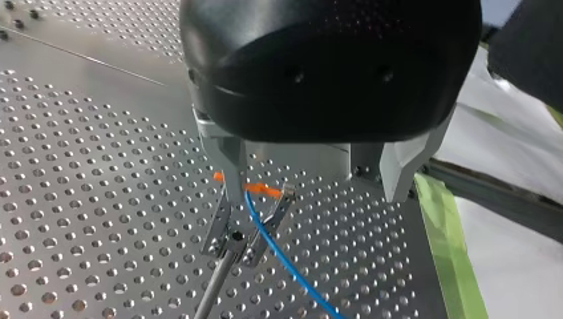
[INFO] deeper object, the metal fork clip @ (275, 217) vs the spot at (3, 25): The spot at (3, 25)
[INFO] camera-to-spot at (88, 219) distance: 324 millimetres
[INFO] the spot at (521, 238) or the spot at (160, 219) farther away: The spot at (521, 238)
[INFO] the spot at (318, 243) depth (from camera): 390 millimetres
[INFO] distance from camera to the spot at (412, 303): 378 millimetres
